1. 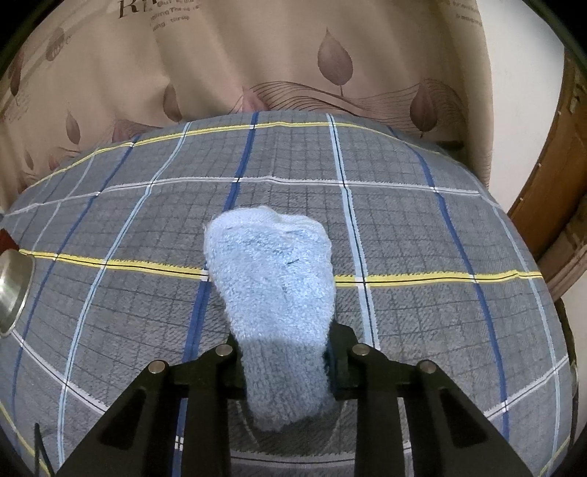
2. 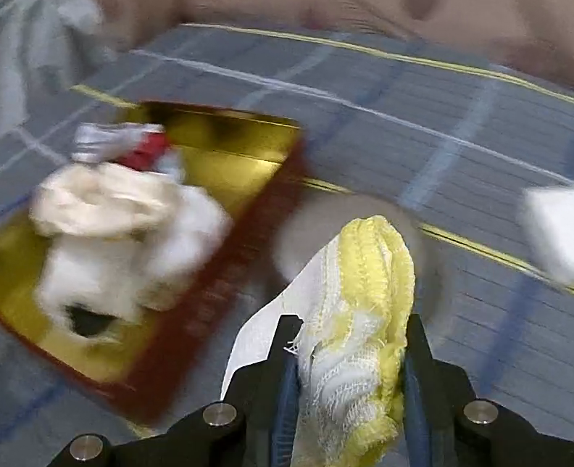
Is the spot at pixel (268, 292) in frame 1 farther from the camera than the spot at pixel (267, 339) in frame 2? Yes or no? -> No.
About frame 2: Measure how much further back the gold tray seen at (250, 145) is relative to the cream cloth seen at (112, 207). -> About 5.2 inches.
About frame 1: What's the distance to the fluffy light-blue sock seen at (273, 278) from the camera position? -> About 3.7 inches.
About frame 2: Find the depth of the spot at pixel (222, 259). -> About 10.3 inches.
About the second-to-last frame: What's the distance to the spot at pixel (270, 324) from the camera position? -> About 3.2 inches.
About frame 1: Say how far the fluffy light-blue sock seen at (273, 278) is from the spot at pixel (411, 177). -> About 8.1 inches.
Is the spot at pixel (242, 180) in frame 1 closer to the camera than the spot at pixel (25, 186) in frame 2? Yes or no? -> Yes.
